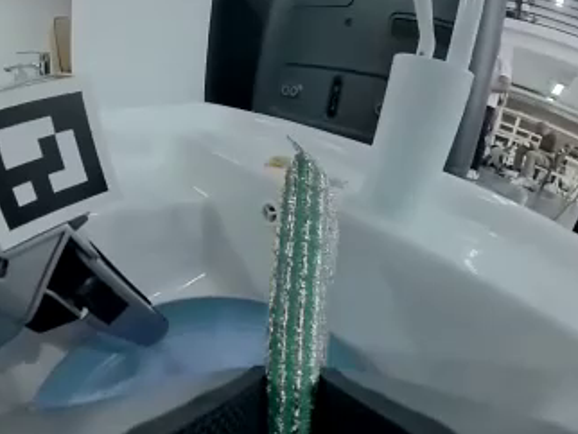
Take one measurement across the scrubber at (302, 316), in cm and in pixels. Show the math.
Actual span ≈ 2.1 cm
Opposite edges: (270, 313), (326, 319)
Apparent span = √((326 − 270)² + (319 − 313)²) = 56 px
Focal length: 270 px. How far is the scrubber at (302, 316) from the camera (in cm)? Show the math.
Distance from the camera = focal length × actual span ÷ apparent span = 270 × 2.1 ÷ 56 = 10.1 cm
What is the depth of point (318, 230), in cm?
10.5
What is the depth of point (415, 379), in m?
0.180
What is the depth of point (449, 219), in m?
0.210
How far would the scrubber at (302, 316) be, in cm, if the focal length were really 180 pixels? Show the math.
Distance from the camera = focal length × actual span ÷ apparent span = 180 × 2.1 ÷ 56 = 6.8 cm
